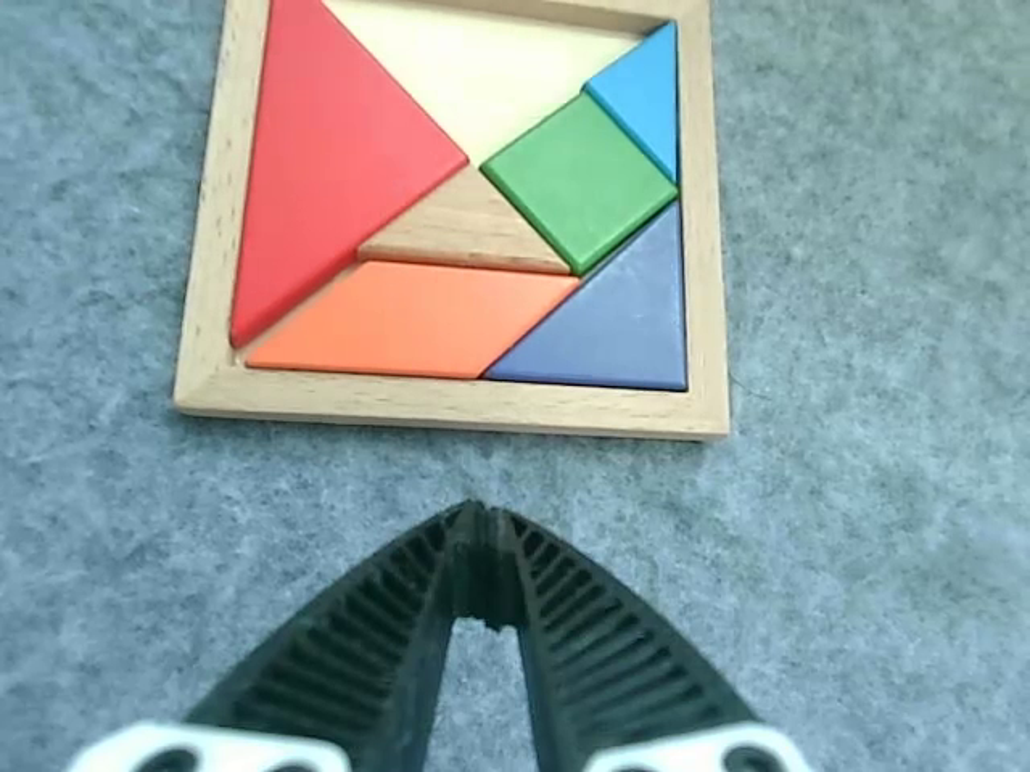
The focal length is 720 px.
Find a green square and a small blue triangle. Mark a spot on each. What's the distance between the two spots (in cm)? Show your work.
Green square: pixel (576, 177), depth ≈ 17.8 cm
Small blue triangle: pixel (634, 89), depth ≈ 18.8 cm
Offset in the image plane ≈ 3.0 cm
Depth offset = 18.8 − 17.8 = 1.0 cm
Distance = √(offset in the image plane² + depth offset²) = √(3.0² + 1.0²) = 3.2 cm
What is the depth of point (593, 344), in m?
0.17
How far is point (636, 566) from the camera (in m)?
0.17
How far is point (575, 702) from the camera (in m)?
0.08
